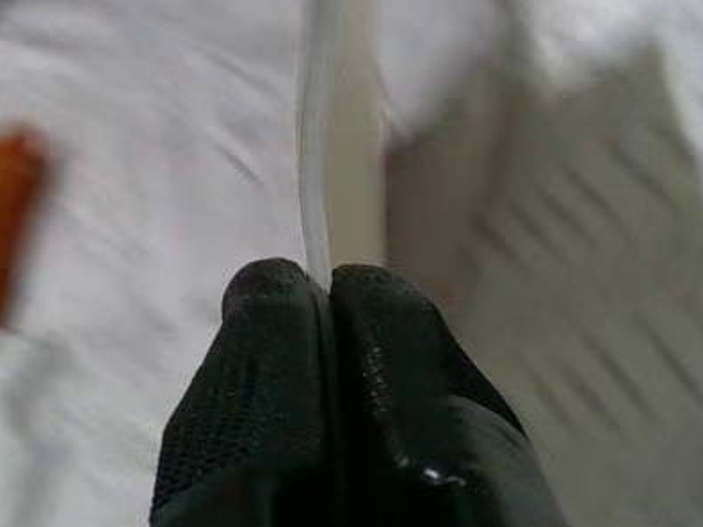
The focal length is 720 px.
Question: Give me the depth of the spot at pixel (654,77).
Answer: 11.9 inches

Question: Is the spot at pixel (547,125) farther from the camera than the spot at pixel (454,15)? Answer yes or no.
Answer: no

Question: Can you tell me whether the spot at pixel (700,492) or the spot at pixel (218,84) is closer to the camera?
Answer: the spot at pixel (700,492)

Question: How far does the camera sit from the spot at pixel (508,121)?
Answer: 12.8 inches

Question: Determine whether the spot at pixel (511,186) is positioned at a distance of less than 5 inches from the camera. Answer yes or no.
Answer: no

